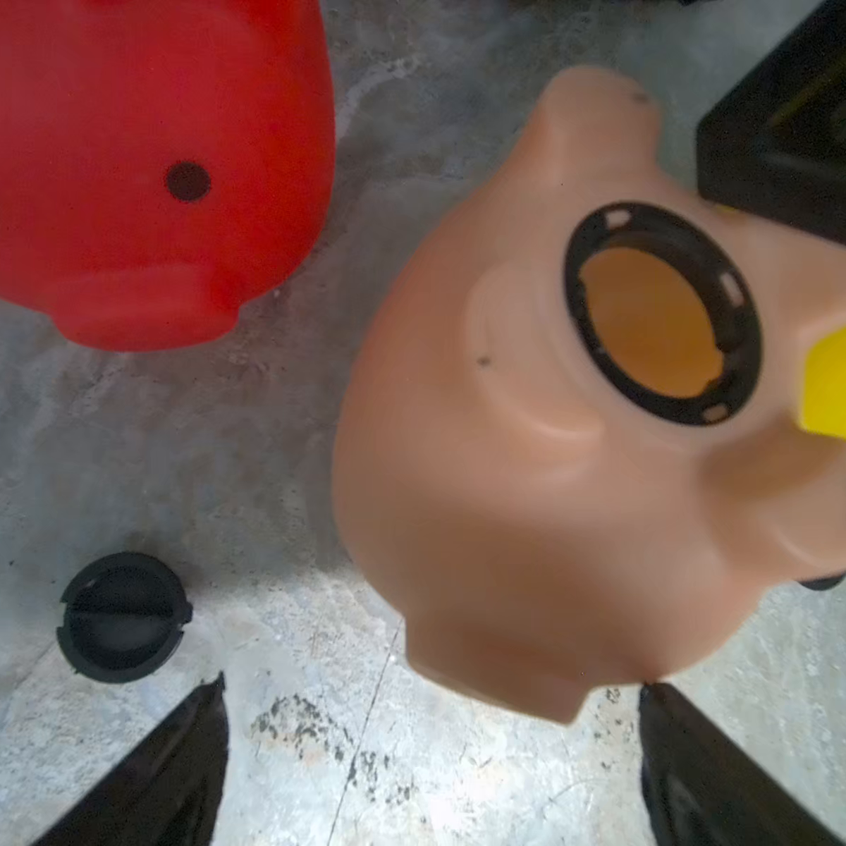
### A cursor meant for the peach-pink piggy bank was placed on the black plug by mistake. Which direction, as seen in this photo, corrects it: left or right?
Right.

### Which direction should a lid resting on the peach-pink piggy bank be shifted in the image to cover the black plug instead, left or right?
Left.

